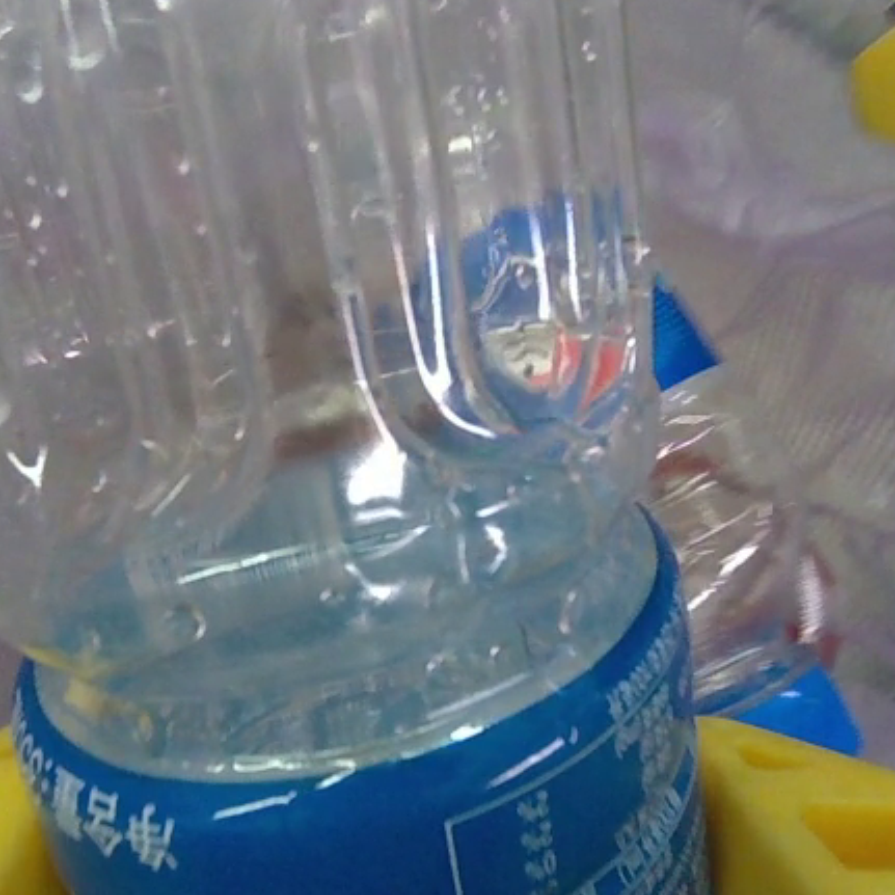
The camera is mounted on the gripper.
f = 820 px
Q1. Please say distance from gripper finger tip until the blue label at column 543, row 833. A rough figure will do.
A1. 4 centimeters.

